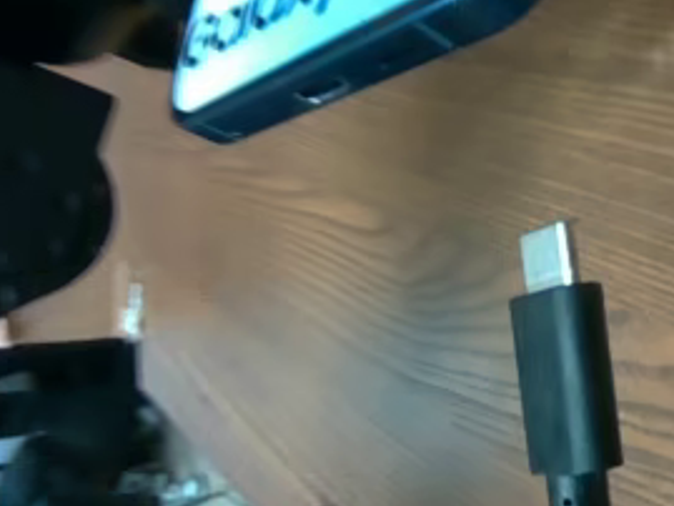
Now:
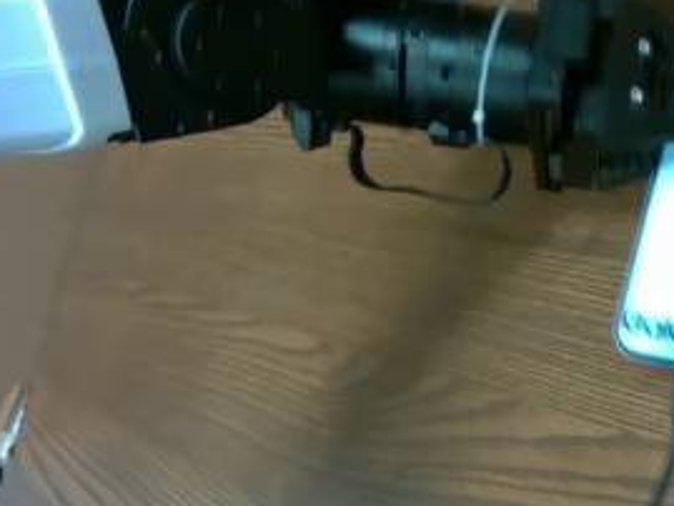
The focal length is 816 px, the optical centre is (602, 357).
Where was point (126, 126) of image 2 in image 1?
moved
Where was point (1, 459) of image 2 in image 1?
[130, 335]
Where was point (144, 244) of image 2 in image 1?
hidden
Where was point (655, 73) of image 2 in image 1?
out of view
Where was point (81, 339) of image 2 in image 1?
[162, 208]
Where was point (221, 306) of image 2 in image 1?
[276, 171]
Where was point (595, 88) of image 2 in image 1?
out of view
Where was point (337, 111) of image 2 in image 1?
moved
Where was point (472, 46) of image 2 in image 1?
out of view
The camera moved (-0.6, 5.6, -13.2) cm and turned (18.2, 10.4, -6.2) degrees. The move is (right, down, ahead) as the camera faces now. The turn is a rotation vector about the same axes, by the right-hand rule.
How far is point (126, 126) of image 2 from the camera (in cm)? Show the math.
Same point in image 1: it moved, so can't triangulate
Depth by eye: about 27.1 cm
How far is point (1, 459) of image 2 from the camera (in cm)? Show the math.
Same point in image 1: (130, 335)
Lens distortion: too large to triangulate
Depth by eye: about 83.2 cm
